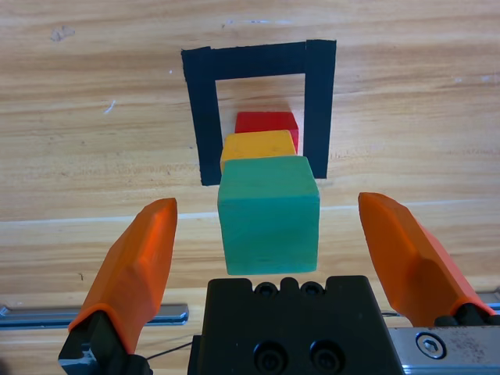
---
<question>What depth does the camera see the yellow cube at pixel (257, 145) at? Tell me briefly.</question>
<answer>17.0 cm, roughly.</answer>
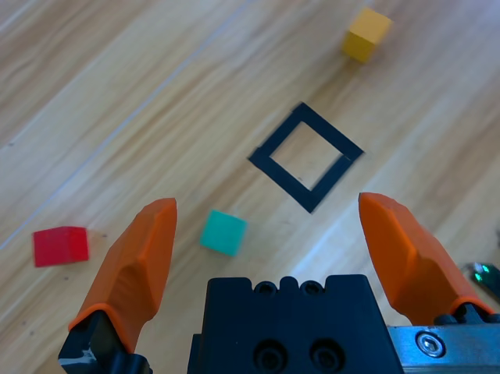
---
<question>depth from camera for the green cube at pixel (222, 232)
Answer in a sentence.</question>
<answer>That's 32.5 cm.</answer>
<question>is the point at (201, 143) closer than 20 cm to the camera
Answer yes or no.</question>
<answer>no</answer>
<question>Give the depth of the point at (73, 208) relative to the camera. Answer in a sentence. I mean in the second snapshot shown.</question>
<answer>It's 38.5 cm away.</answer>
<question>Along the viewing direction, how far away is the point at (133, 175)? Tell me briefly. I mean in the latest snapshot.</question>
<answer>38.7 cm or so.</answer>
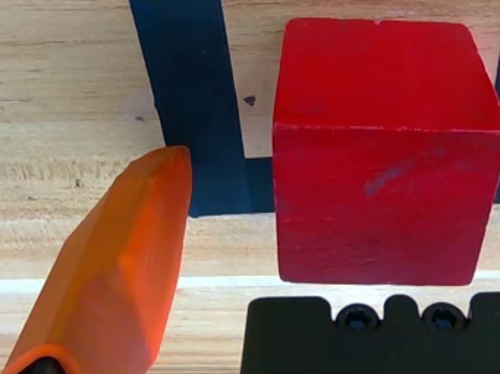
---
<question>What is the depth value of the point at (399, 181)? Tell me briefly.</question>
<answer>Depth: 9.7 cm.</answer>
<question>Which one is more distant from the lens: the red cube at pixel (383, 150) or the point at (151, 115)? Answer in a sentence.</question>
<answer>The point at (151, 115) sits farther back.</answer>
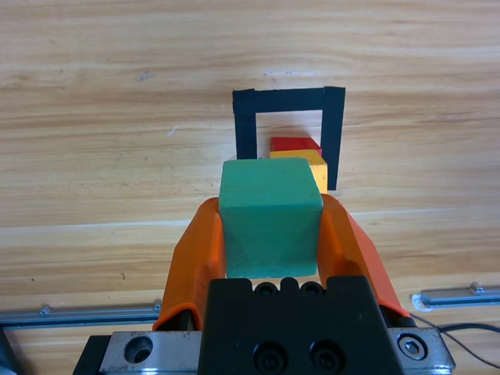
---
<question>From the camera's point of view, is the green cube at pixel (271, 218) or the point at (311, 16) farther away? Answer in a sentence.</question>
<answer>That's the point at (311, 16).</answer>
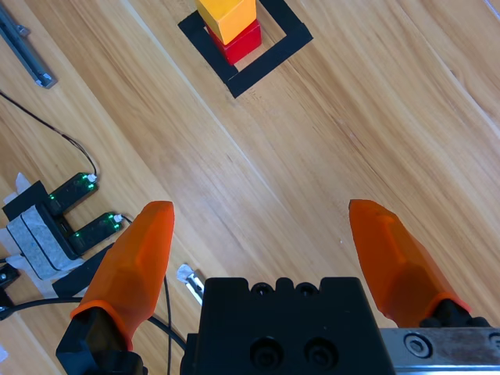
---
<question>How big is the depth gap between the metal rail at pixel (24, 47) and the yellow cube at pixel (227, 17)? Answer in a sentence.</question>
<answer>Depth difference is 7.6 cm.</answer>
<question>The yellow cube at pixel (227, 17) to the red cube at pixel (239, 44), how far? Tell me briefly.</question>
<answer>Around 4.7 cm.</answer>
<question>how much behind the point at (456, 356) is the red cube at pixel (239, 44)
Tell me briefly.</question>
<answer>About 22.1 cm further away.</answer>
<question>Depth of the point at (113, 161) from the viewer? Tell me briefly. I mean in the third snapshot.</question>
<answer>Around 15.7 cm.</answer>
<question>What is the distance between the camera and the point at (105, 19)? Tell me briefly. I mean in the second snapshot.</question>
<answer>Somewhere near 43.2 cm.</answer>
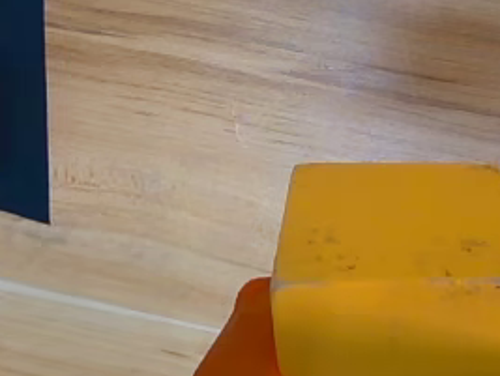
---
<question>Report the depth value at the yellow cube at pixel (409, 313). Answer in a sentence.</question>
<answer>It's 10.8 cm away.</answer>
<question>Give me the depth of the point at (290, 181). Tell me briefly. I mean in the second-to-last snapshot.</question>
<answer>Approximately 32.2 cm.</answer>
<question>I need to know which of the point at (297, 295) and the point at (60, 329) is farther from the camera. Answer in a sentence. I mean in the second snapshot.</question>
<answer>I think the point at (60, 329).</answer>
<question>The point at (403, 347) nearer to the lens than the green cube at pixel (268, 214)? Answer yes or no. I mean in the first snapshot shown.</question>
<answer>yes</answer>
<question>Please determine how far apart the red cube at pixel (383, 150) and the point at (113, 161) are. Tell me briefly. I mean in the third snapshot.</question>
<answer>Somewhere around 8.6 cm.</answer>
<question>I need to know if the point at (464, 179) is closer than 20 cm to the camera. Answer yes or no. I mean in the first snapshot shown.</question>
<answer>no</answer>
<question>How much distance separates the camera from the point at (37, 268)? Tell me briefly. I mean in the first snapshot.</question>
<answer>Roughly 30.3 cm from the viewpoint.</answer>
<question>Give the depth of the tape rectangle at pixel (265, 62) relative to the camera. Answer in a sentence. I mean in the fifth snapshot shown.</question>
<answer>The depth is 32.0 cm.</answer>
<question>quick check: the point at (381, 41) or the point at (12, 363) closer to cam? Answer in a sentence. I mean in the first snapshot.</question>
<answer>The closer one is the point at (381, 41).</answer>
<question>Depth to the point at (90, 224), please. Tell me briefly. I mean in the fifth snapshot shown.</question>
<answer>Looks like 32.6 cm.</answer>
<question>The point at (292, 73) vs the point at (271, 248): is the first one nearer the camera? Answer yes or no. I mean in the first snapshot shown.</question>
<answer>no</answer>
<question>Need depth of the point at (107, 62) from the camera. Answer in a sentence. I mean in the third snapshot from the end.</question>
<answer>Its depth is about 26.3 cm.</answer>
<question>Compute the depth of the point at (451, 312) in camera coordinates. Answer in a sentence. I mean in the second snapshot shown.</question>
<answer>That's 8.3 cm.</answer>
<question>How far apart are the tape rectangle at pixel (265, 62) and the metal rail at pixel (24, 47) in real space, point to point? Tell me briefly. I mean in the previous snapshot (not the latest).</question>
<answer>About 25.8 cm apart.</answer>
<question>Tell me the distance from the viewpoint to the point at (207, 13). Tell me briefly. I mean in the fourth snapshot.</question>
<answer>Approximately 25.1 cm.</answer>
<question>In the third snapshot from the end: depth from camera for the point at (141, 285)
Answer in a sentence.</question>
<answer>I'd say 36.0 cm.</answer>
